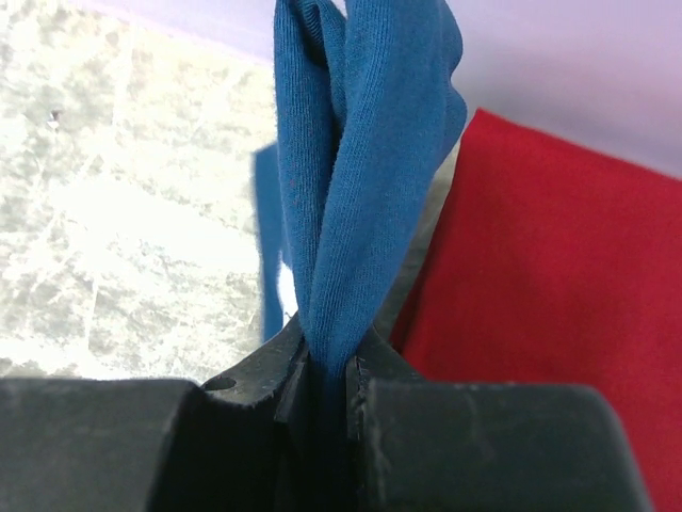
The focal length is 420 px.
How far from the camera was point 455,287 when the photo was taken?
0.257m

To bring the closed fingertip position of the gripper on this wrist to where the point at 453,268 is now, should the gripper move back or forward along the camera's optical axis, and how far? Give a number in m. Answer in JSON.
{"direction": "forward", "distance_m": 0.109}

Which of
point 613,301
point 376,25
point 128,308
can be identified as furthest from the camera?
point 128,308

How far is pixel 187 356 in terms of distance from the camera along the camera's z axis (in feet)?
1.022

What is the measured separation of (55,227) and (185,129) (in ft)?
0.402

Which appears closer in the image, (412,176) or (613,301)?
(412,176)

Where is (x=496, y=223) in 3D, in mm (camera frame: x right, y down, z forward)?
(91, -19, 258)

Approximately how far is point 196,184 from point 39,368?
0.179 meters

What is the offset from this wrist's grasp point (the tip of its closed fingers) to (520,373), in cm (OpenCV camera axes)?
(10.7, 5.3, 9.7)

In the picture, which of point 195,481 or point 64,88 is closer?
point 195,481

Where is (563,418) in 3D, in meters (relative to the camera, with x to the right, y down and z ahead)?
(0.016, 0.013, 0.032)

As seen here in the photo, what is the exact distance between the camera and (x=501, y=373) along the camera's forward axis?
0.247 m

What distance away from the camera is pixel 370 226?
0.322 ft

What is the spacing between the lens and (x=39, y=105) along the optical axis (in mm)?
318

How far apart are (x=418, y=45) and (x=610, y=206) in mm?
217

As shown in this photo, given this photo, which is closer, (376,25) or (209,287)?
(376,25)

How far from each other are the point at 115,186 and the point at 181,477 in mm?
337

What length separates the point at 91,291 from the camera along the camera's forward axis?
31.2 centimetres

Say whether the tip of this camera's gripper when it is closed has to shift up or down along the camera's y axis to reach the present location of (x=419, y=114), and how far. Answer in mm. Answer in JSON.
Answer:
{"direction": "up", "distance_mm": 52}

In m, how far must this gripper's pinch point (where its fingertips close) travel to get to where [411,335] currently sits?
0.123

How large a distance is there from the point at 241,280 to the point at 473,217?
0.174m

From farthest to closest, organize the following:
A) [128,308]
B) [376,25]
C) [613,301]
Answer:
1. [128,308]
2. [613,301]
3. [376,25]

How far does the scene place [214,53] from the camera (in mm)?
324

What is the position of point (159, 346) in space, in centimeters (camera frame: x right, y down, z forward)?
(-14.2, 6.9, 31.1)

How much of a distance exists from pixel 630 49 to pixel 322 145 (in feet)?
0.661

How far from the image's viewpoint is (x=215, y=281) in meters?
0.315

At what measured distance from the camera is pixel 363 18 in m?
0.092
